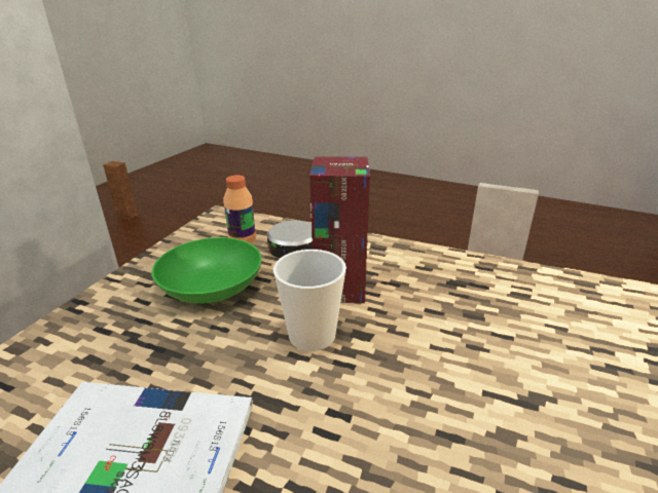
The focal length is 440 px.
A straight line from the box at <342, 217> to the can at <289, 237> would be 17.9 centimeters long.
A straight line from the cup at <311, 303> to the bottle at <239, 210> would be 29.7 centimeters long.
A straight line from the spot at <97, 414> to the spot at <140, 412> would be 4.2 centimeters long.
